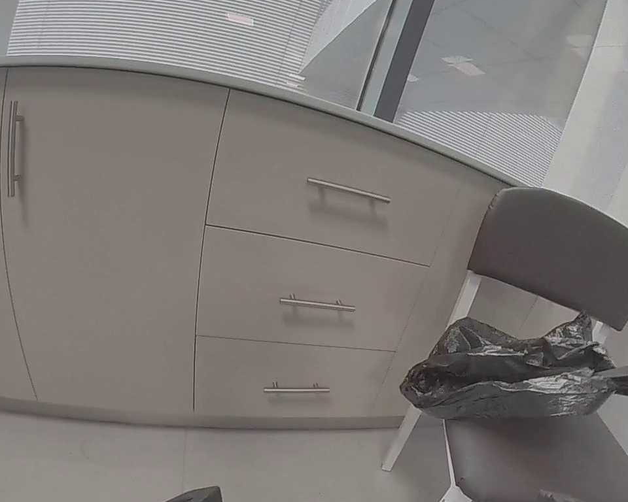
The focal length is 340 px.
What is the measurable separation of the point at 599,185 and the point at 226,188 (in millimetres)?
1287

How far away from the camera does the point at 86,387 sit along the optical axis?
63.8 cm

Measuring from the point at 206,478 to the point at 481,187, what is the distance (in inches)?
34.84

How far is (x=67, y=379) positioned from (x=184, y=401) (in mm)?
265

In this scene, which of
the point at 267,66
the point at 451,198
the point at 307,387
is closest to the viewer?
the point at 451,198

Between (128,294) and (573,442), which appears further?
(128,294)

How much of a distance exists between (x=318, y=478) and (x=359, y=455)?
151 mm

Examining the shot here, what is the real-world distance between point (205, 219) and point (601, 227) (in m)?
0.73

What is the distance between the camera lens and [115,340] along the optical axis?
0.62 metres

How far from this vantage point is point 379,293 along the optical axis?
0.69 metres

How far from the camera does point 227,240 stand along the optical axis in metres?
0.60

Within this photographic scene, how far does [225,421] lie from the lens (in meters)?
0.81

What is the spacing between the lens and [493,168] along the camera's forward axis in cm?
61.4

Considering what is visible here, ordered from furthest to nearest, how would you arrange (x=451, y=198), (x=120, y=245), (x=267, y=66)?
(x=267, y=66) → (x=451, y=198) → (x=120, y=245)

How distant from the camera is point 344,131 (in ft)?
1.85

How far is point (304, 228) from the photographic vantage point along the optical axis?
615 millimetres

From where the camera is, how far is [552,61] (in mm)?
1087

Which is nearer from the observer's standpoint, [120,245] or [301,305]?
[120,245]

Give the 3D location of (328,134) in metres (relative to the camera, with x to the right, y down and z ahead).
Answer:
(0.021, -0.192, 0.563)

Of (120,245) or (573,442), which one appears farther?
(120,245)

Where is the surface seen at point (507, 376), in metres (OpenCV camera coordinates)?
(0.284, 0.176, 0.420)

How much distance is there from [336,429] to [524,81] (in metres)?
1.40

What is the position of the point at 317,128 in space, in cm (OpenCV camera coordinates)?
(0.2, -20.0, 55.7)
